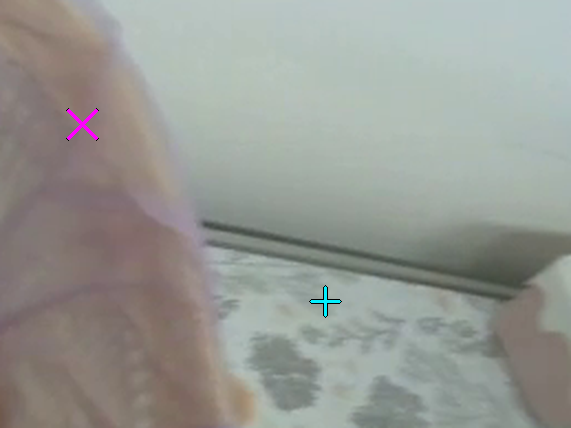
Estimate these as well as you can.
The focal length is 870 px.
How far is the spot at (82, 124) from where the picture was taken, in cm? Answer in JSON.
{"result_cm": 21.6}
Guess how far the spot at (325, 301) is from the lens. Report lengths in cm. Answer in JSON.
{"result_cm": 66.5}
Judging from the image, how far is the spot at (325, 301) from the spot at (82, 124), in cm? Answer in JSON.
{"result_cm": 46.4}
